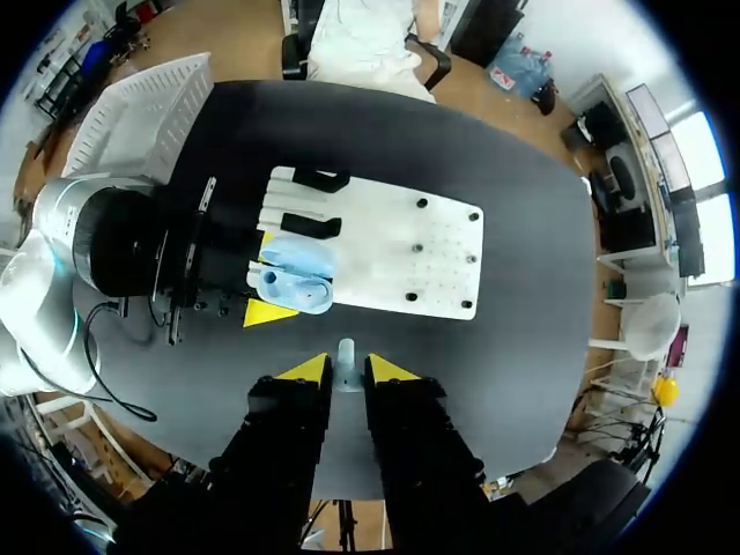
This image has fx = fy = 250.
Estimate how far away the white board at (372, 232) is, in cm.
31.7
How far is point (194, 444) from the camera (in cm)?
24.7
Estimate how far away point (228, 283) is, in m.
0.279
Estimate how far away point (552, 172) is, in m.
0.355
